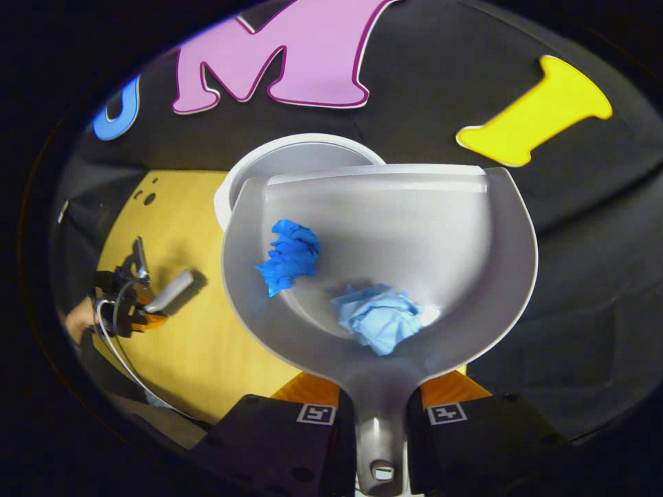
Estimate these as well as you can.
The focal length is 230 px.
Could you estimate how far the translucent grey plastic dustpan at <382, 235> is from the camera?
15.1 centimeters
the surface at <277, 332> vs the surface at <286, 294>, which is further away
the surface at <286, 294>
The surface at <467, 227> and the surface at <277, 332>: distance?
15.1 centimeters
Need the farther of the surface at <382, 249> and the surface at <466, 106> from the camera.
the surface at <466, 106>
